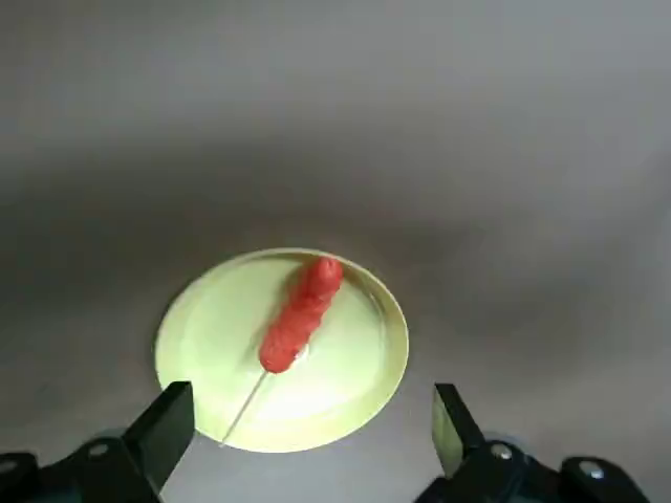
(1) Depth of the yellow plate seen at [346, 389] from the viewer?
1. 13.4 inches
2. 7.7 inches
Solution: 1. 13.4 inches
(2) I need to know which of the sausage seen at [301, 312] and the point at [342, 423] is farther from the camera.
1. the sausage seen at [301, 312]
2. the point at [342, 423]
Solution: 2. the point at [342, 423]
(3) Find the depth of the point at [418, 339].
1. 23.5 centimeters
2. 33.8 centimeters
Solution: 2. 33.8 centimeters
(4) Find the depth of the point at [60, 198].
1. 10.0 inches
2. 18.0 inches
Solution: 1. 10.0 inches
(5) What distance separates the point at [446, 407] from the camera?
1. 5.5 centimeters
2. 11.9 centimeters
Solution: 2. 11.9 centimeters
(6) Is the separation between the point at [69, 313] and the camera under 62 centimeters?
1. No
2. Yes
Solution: 2. Yes
